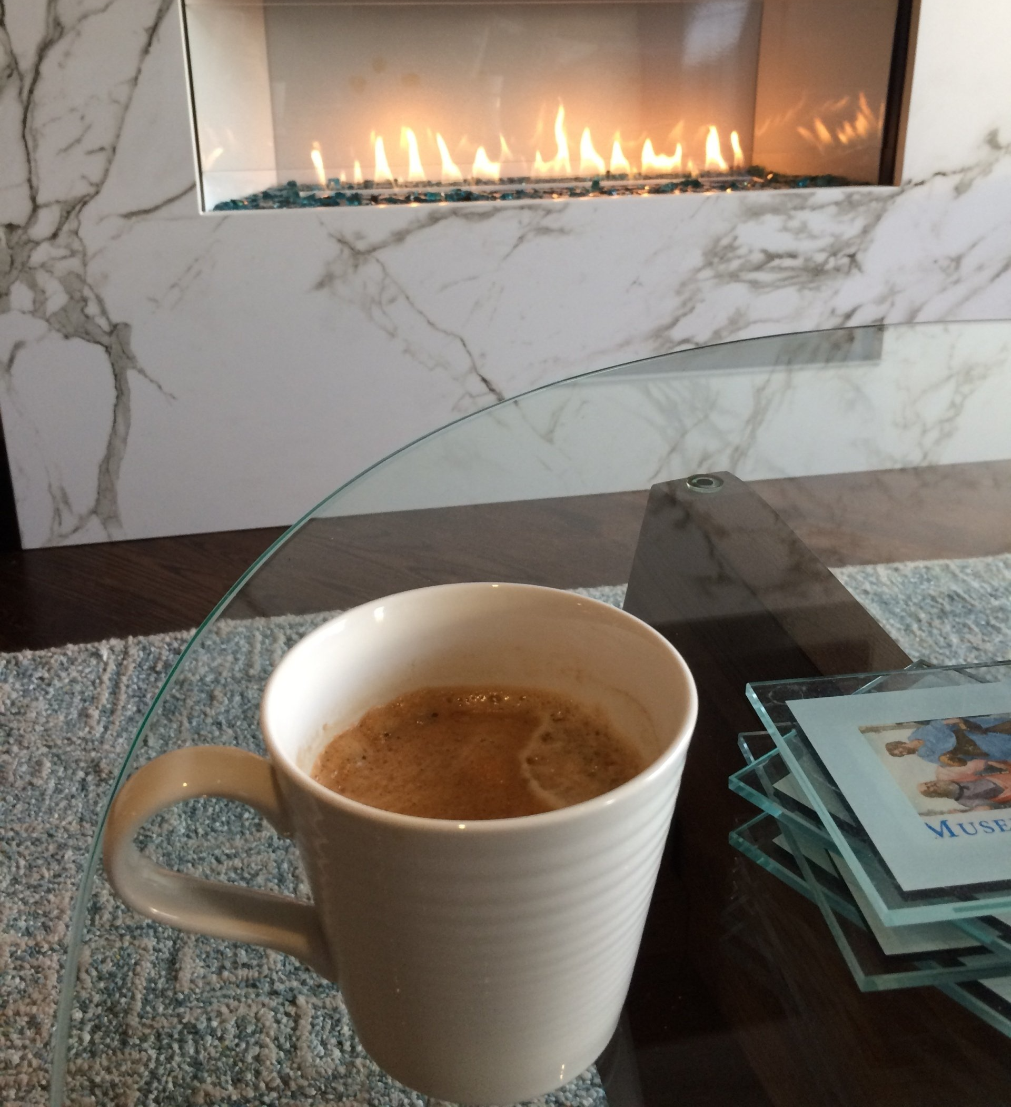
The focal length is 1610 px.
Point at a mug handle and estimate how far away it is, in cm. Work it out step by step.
Position in the image: (195, 890)
Edges: (140, 771), (335, 981)
Size in the image = sqrt((335 - 140)**2 + (981 - 771)**2) = 287 px
Actual size ~ 6.3 cm
Depth = focal length * actual size / size in the image = 1610 * 6.3 / 287 = 35.3 cm
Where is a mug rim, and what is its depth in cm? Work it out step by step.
Position in the image: (482, 823)
Edges: (263, 737), (694, 718)
Size in the image = sqrt((694 - 263)**2 + (737 - 718)**2) = 431 px
Actual size ~ 8.6 cm
Depth = focal length * actual size / size in the image = 1610 * 8.6 / 431 = 32.1 cm
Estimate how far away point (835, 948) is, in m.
0.424
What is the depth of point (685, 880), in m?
0.459
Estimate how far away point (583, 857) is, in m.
0.323
